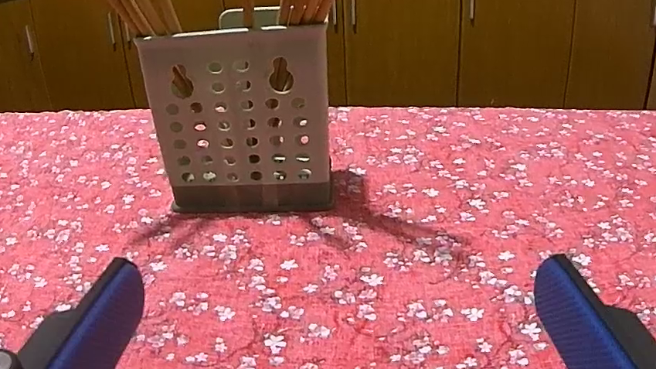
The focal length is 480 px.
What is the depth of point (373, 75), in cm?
156.0
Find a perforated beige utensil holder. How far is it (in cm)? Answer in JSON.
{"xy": [241, 145], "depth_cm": 33.7}
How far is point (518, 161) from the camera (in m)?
0.416
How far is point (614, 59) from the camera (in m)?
1.526
